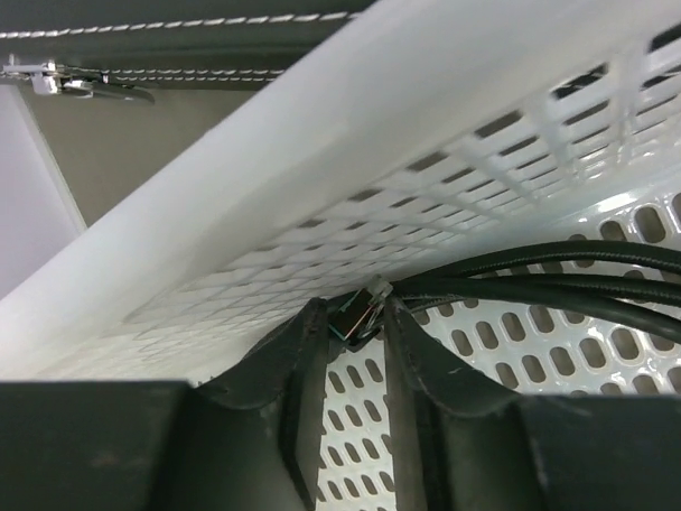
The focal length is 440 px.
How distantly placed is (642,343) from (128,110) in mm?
227

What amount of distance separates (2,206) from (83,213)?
0.265 ft

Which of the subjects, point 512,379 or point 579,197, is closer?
point 579,197

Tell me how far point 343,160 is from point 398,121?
11 millimetres

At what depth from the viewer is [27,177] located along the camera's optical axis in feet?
0.952

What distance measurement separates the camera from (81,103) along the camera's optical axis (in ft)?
0.720

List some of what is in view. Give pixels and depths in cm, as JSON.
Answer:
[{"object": "small black plug", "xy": [366, 307], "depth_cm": 16.0}, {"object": "white basket", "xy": [325, 174], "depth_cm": 7.1}]

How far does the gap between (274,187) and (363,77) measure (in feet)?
0.075

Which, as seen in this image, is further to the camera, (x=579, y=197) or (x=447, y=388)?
(x=579, y=197)

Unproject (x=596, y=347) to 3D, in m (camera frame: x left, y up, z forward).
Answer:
(-0.084, -0.030, 0.140)

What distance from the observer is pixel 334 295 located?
0.163 meters

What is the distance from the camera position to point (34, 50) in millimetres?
116

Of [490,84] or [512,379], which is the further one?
[512,379]

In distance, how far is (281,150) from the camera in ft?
0.226

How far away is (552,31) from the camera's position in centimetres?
5.5

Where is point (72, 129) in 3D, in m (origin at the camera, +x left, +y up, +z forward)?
(0.140, 0.066, 0.229)

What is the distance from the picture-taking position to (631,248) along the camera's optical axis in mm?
130

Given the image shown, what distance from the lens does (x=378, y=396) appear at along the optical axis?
181mm
